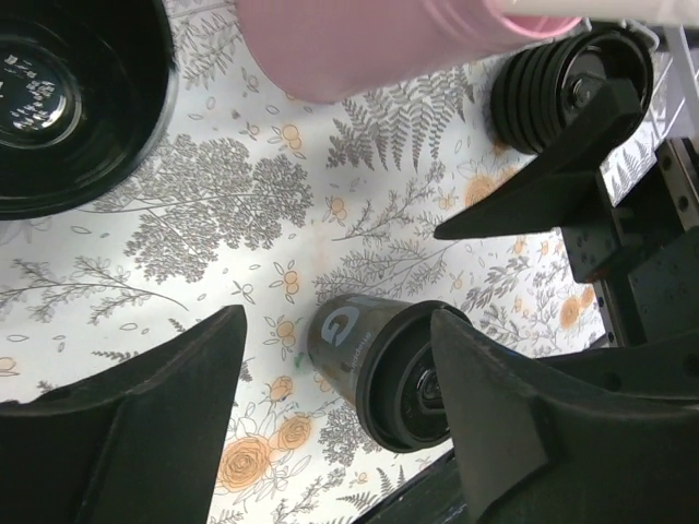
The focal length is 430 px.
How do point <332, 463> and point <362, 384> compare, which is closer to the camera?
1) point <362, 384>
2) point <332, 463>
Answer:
1
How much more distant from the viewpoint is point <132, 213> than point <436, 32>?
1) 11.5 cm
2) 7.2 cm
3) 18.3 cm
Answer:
2
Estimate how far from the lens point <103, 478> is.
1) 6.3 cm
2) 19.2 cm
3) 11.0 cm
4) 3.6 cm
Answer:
1
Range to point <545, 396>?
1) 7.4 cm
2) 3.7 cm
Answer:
1
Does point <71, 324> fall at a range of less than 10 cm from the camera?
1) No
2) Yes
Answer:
1
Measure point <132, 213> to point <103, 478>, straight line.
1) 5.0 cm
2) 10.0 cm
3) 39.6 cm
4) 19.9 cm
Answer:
4
